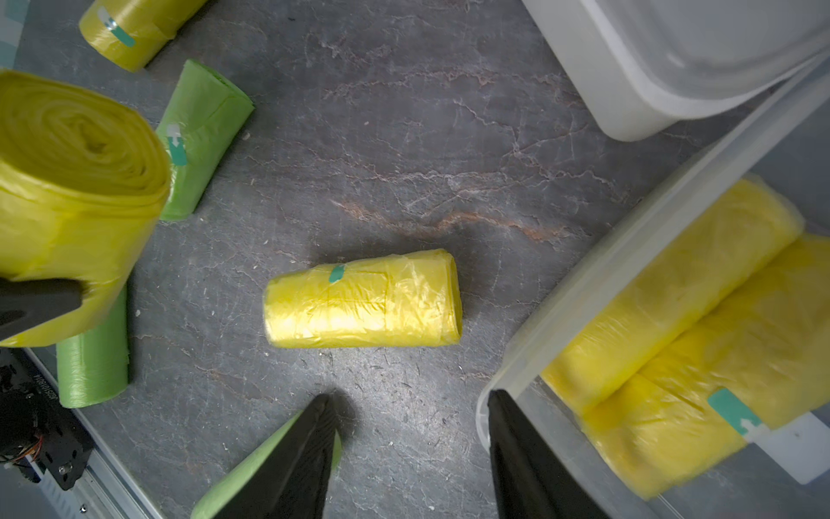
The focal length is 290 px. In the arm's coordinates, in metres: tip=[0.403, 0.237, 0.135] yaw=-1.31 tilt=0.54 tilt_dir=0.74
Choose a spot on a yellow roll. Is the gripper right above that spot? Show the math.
Yellow roll: pixel (381, 301)
Going straight down, the gripper lands at: (448, 342)
Error right in the picture ~ -0.042 m
Error up in the picture ~ 0.022 m
Picture right, in the arm's axes = (cos(yaw), sin(yaw)) = (cos(-1.31), sin(-1.31)) = (0.258, -0.966)
Picture up, in the arm's axes = (-sin(yaw), cos(yaw)) = (0.966, 0.258)
Move = error right * picture right + error up * picture up = -0.042 * (0.258, -0.966) + 0.022 * (0.966, 0.258) = (0.010, 0.046) m
Goal = tip + move = (0.403, 0.237) + (0.010, 0.046) = (0.413, 0.283) m
Length of the move = sqrt(0.010**2 + 0.046**2) = 0.047 m
Lined up (within 0.02 m)? 0.047 >= 0.02, so no
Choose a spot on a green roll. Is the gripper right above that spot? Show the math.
Green roll: pixel (209, 110)
Going straight down, the gripper lands at: (448, 342)
Error right in the picture ~ -0.197 m
Error up in the picture ~ 0.158 m
Picture right, in the arm's axes = (cos(yaw), sin(yaw)) = (cos(-1.31), sin(-1.31)) = (0.258, -0.966)
Picture up, in the arm's axes = (-sin(yaw), cos(yaw)) = (0.966, 0.258)
Move = error right * picture right + error up * picture up = -0.197 * (0.258, -0.966) + 0.158 * (0.966, 0.258) = (0.102, 0.231) m
Goal = tip + move = (0.403, 0.237) + (0.102, 0.231) = (0.505, 0.468) m
Length of the move = sqrt(0.102**2 + 0.231**2) = 0.253 m
Lined up (within 0.02 m)? 0.253 >= 0.02, so no
